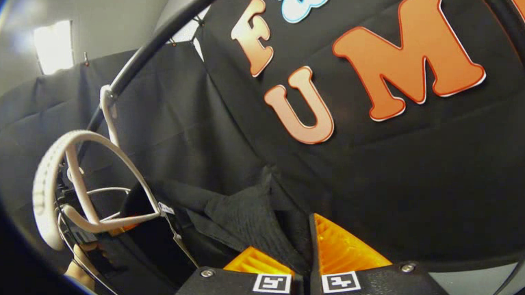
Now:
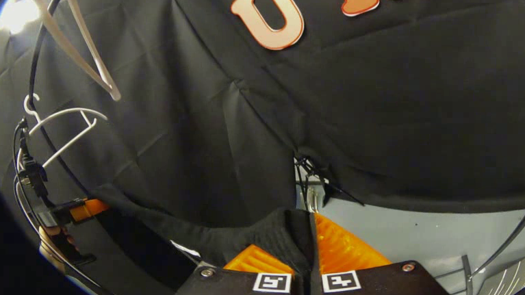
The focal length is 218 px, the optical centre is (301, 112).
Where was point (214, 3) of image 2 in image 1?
[248, 87]
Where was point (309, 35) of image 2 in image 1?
[339, 134]
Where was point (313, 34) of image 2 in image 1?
[342, 134]
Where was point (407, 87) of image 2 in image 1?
[430, 181]
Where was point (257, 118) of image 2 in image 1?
[288, 198]
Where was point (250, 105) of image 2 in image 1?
[280, 186]
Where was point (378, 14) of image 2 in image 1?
[404, 118]
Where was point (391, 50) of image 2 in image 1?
[416, 151]
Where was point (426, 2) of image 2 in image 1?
[450, 103]
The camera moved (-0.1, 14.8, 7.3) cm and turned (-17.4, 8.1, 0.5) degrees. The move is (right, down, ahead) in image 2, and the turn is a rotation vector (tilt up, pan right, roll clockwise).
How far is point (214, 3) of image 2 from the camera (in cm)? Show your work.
Same point in image 1: (248, 87)
Lens distortion: too large to triangulate
Depth by eye ≈ 86.7 cm
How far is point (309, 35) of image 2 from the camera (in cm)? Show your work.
Same point in image 1: (339, 134)
Lens distortion: too large to triangulate
Depth by eye ≈ 71.3 cm
